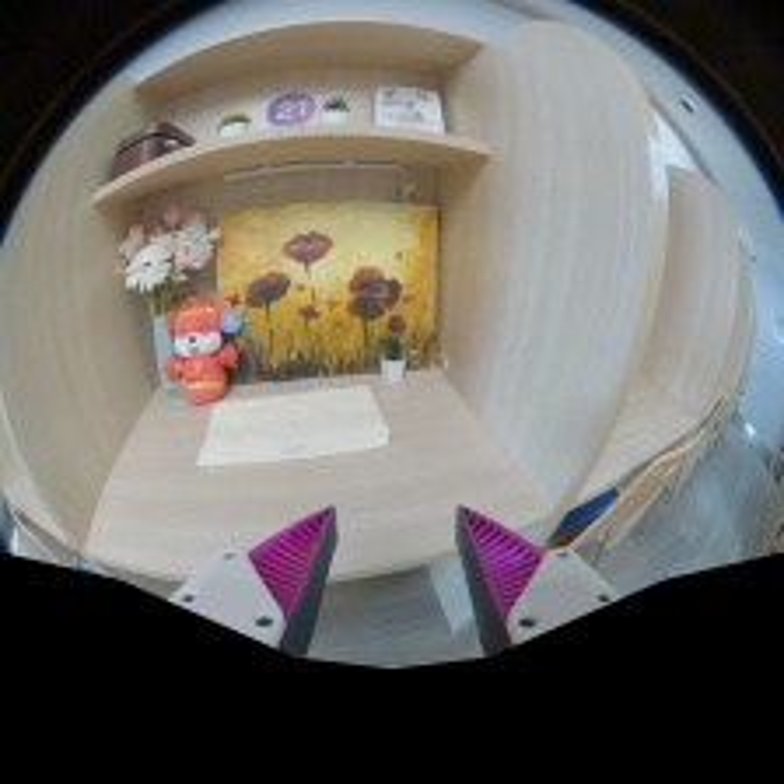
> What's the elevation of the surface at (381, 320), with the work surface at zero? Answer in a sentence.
Measured up from the work surface, the surface at (381, 320) is at 12.5 cm.
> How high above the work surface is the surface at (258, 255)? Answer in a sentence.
Relative to the work surface, the height of the surface at (258, 255) is 28.1 cm.
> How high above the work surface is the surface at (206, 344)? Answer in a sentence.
Measured up from the work surface, the surface at (206, 344) is at 13.2 cm.
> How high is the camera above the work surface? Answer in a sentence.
The lens's height over the work surface is 35.2 cm.
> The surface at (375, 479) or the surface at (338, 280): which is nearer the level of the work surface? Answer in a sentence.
Of the surface at (375, 479) and the surface at (338, 280), the surface at (375, 479) is lower.
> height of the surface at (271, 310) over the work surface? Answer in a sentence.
The surface at (271, 310) is 16.1 cm above the work surface.
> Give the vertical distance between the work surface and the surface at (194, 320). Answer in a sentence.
The surface at (194, 320) is 18.1 cm above the work surface.
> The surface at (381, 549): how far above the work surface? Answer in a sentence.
The surface at (381, 549) is 0.0 cm above the work surface.
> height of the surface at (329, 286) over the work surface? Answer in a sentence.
The surface at (329, 286) is 20.3 cm above the work surface.
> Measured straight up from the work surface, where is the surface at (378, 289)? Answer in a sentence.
The surface at (378, 289) is 19.2 cm above the work surface.
